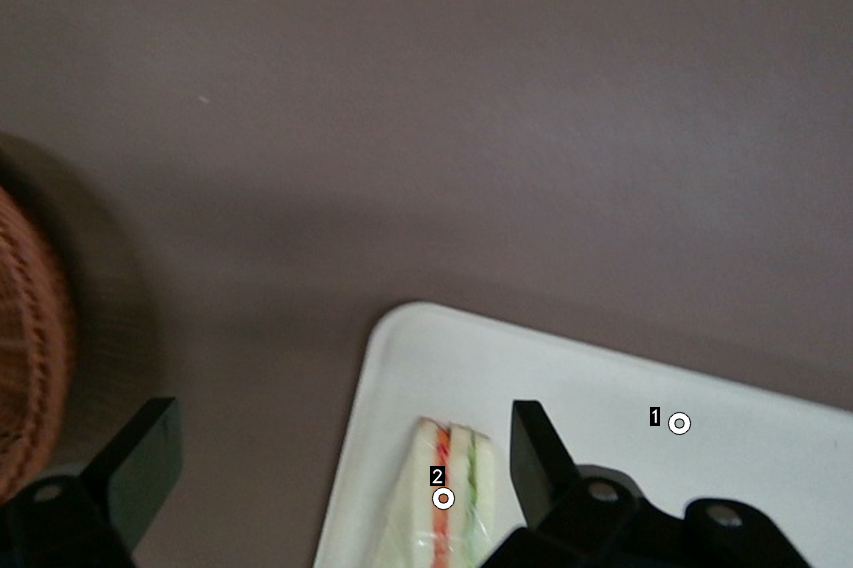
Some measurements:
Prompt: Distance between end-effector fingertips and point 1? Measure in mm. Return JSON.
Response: {"value_mm": 264}

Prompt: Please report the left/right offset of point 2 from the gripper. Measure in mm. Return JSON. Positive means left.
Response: {"left_mm": -45}

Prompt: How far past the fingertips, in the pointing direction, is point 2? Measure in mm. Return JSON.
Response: {"value_mm": 163}

